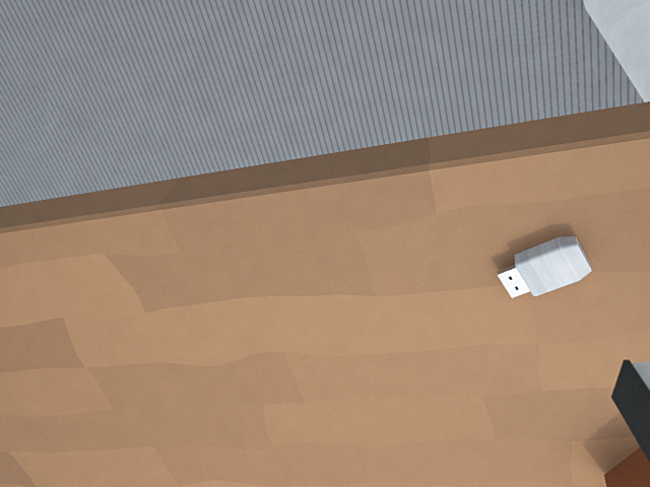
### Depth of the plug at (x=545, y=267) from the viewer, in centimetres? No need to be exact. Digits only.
26

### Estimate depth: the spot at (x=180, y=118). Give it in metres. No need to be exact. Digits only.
1.27

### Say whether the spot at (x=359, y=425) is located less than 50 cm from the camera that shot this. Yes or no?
Yes.

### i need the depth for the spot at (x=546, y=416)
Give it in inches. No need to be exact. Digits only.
13

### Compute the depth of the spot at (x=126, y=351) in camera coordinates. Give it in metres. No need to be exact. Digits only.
0.35

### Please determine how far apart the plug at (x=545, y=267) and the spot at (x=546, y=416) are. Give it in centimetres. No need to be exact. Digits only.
10

